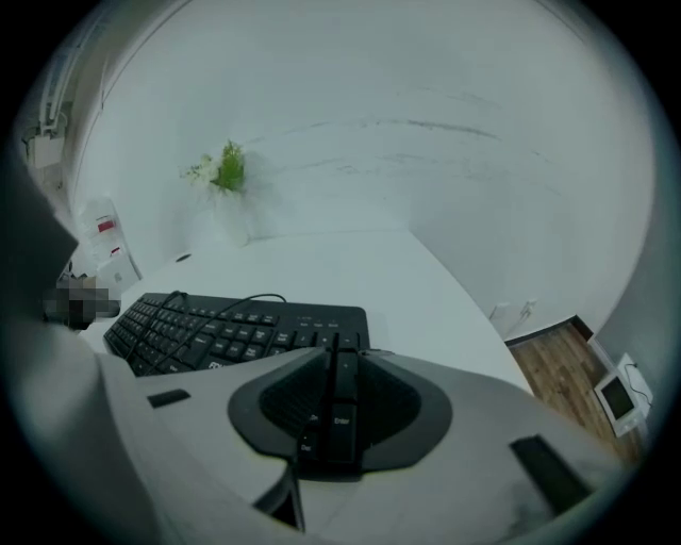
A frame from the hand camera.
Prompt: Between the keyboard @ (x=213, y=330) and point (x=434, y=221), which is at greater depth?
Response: point (x=434, y=221)

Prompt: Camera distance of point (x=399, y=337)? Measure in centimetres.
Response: 15.3 cm

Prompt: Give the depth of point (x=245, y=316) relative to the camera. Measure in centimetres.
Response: 14.6 cm

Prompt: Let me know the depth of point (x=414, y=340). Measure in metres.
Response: 0.147 m

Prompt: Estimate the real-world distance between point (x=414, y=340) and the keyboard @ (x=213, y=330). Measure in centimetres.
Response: 20.3 cm

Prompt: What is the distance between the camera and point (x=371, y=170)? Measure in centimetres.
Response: 39.7 cm

